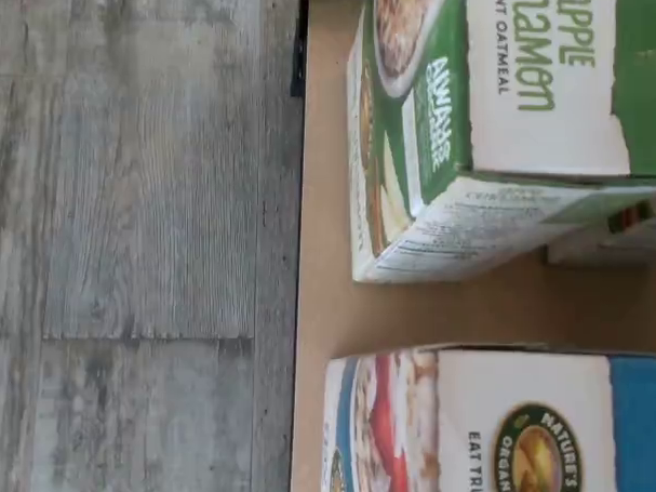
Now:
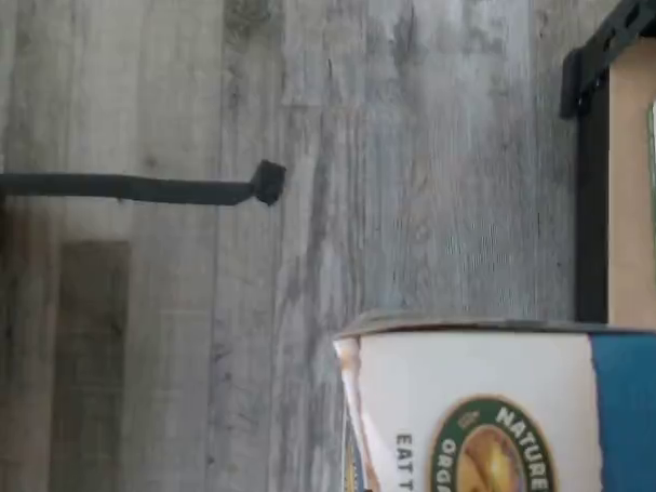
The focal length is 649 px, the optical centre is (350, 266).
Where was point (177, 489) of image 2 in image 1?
out of view
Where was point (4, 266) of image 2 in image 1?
out of view
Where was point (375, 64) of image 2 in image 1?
[81, 29]
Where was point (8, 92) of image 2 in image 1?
out of view
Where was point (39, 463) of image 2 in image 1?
out of view
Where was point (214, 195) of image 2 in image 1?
out of view
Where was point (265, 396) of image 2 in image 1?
out of view
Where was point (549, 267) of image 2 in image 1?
[274, 261]
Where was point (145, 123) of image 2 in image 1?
out of view
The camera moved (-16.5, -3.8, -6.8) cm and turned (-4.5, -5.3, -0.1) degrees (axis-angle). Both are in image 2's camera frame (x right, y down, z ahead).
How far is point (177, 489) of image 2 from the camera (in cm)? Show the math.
Same point in image 1: out of view, so can't triangulate
Estimated depth ~ 49.2 cm
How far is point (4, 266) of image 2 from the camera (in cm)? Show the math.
Same point in image 1: out of view, so can't triangulate
Estimated depth ~ 51.6 cm
